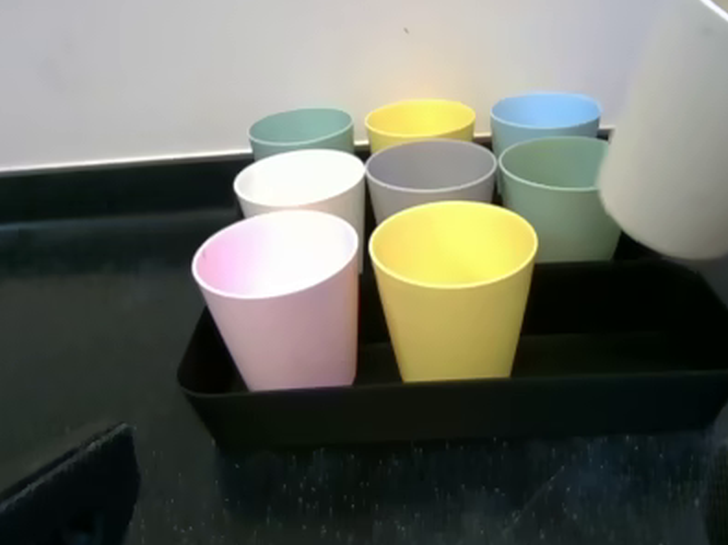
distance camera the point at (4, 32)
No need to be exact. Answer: 46 cm
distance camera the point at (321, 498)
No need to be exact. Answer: 27 cm
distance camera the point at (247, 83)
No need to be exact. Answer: 47 cm
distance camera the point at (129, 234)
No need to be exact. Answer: 50 cm
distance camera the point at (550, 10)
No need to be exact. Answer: 43 cm
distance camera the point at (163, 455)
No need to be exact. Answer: 30 cm
